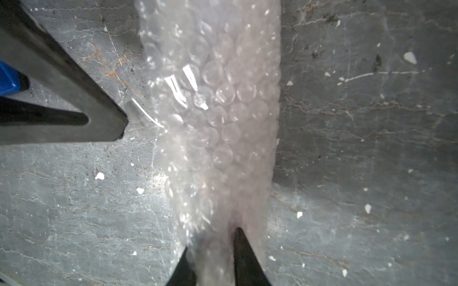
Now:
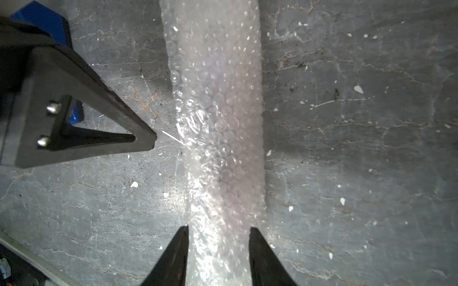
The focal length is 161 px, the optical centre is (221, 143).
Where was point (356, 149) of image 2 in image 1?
[395, 143]
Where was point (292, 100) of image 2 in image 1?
[314, 71]
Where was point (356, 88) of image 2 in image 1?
[406, 55]
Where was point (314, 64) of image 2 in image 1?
[351, 18]
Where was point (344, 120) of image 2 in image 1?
[384, 101]
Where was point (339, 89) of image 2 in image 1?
[382, 57]
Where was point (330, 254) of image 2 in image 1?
[345, 271]
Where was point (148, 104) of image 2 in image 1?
[115, 70]
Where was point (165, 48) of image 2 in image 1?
out of view
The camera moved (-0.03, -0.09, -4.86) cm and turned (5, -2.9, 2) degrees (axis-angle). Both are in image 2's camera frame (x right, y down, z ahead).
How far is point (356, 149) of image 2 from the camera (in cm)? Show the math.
Same point in image 1: (395, 143)
Lens distortion: small
Without the rotation = (395, 143) rotated by (-5, 2.9, -2) degrees = (414, 151)
Shift in x = 414 − 356 = 58 px
Pixels from centre = 414 − 221 = 193 px
Depth = (focal length × move right − pixels from centre × move ahead) ÷ shift = (161 × (-0.03) − 193 × (-4.86)) ÷ 58 = (-4.83 − (-937.98)) ÷ 58 = 933.15 ÷ 58 = 16.1 cm
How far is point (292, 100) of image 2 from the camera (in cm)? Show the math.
Same point in image 1: (314, 71)
Lens distortion: small, but non-square pixels can throw off triangulation
Depth ≈ 17.3 cm
